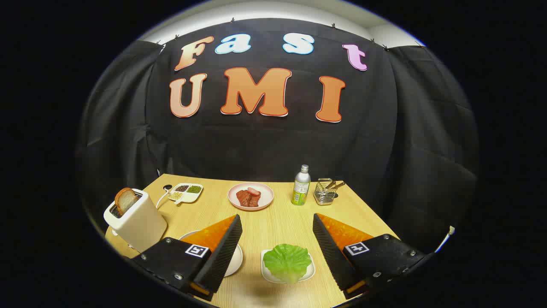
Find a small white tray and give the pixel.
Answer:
(310, 272)

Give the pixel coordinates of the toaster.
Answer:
(136, 221)

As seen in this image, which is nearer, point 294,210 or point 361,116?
point 294,210

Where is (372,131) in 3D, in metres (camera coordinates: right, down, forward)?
(0.631, -0.212, 0.766)

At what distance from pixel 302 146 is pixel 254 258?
67.3cm

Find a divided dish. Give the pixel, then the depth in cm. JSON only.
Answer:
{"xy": [185, 192], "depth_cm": 56.6}

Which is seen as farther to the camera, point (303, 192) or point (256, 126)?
point (256, 126)

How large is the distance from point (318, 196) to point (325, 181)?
11.7 centimetres

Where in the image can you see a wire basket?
(324, 192)

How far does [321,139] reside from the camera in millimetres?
780

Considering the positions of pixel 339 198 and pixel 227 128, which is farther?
pixel 227 128

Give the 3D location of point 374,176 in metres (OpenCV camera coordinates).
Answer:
(0.717, 0.146, 0.850)

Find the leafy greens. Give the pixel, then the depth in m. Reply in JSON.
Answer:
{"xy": [286, 262], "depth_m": 0.272}

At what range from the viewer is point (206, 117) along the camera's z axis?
0.720 m

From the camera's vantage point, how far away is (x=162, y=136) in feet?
2.485

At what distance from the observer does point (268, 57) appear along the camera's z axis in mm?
595

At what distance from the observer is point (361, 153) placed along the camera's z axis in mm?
809

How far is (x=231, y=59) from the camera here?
58.4 cm

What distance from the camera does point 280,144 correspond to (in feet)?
2.577

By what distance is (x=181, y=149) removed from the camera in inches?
31.47

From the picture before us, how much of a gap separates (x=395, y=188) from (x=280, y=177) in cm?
84.6

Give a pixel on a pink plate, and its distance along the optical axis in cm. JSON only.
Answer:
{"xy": [266, 197], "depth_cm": 63.3}

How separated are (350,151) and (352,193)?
30.7 centimetres
